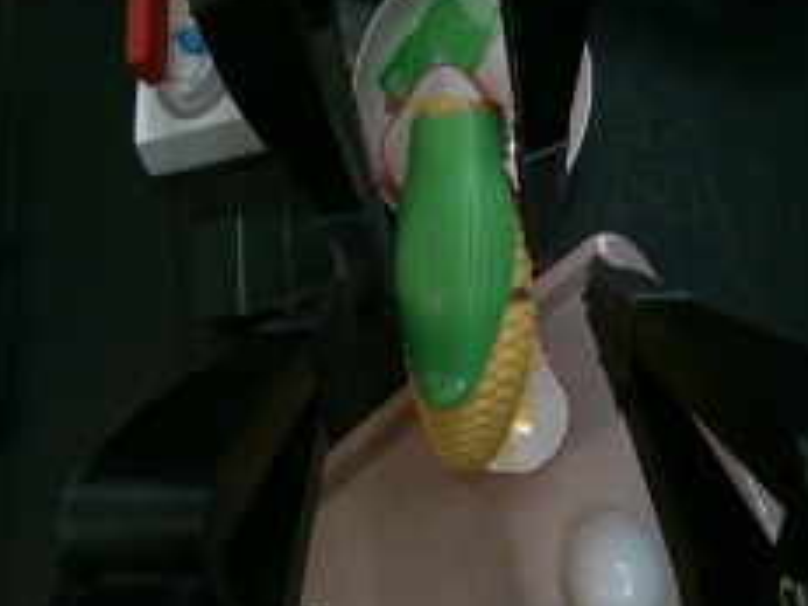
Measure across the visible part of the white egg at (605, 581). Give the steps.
Physical size ≈ 3.6 cm
Endpoints: (567, 591), (659, 568)
Size in the image = sqrt((659 - 567)^2 + (591 - 568)^2) = 95 px
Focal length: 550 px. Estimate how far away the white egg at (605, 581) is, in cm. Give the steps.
Distance from the camera = focal length * physical size / size in the image = 550 * 3.6 / 95 = 20.8 cm
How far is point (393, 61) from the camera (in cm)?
27.5
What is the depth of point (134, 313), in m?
0.291
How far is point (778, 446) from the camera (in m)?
0.075
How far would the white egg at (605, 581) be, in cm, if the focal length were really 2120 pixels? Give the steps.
Distance from the camera = focal length * physical size / size in the image = 2120 * 3.6 / 95 = 80.3 cm
